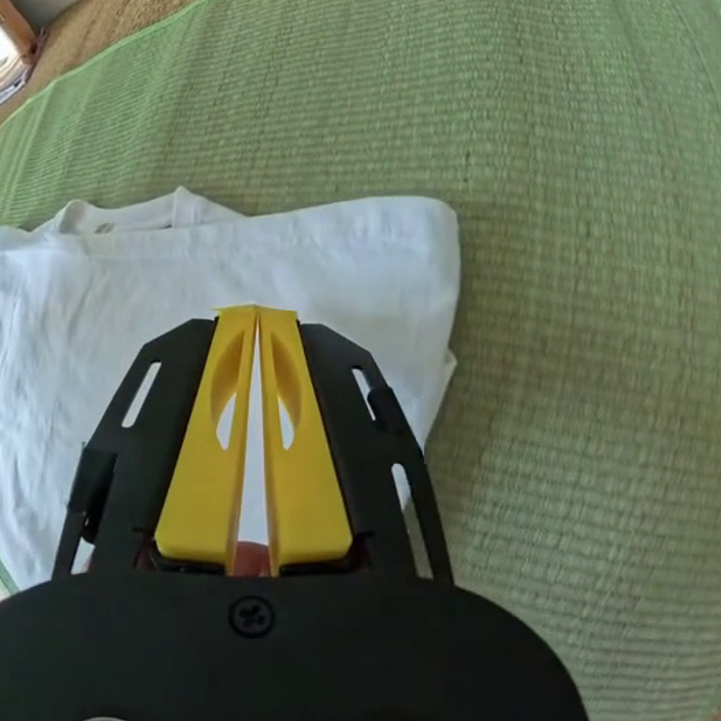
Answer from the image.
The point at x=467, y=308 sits 0.19m from the camera.
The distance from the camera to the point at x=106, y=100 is 0.32m.
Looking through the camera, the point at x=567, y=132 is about 0.18m away.
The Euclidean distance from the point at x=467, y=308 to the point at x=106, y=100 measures 0.47m.
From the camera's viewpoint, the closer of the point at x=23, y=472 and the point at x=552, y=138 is the point at x=552, y=138.
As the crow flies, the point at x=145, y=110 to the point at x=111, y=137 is 0.06m.
